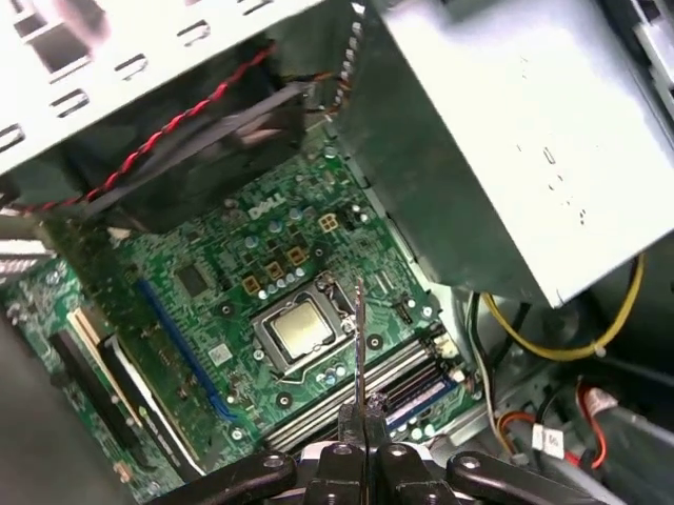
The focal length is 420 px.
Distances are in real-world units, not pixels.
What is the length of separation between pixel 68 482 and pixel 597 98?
0.335m

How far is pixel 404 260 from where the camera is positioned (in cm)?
30.0

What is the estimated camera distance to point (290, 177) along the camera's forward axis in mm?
292

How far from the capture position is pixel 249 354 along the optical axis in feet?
0.948

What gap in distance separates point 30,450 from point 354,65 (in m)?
0.273

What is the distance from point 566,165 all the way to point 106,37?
0.548ft

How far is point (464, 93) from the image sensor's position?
6.15 inches

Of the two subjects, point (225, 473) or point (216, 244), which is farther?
point (216, 244)

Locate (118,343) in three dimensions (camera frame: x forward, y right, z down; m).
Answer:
(0.215, -0.112, 0.044)

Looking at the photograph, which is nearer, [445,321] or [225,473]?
[225,473]

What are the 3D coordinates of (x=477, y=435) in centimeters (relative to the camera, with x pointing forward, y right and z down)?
(31.9, 10.9, 13.6)

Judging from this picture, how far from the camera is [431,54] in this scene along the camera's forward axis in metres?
0.155

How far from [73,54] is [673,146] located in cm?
21.9

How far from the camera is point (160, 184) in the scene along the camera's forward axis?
175 millimetres

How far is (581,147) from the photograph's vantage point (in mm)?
161

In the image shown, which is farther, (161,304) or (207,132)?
(161,304)

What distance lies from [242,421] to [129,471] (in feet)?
0.268

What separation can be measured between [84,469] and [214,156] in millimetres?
223

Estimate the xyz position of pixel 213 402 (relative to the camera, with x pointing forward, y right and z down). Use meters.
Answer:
(0.271, -0.080, 0.094)

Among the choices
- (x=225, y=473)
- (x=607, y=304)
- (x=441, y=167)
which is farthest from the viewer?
(x=607, y=304)

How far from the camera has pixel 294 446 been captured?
29.1 centimetres

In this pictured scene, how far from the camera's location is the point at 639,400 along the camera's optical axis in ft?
0.809

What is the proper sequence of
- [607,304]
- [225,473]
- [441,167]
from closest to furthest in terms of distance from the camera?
[225,473] → [441,167] → [607,304]
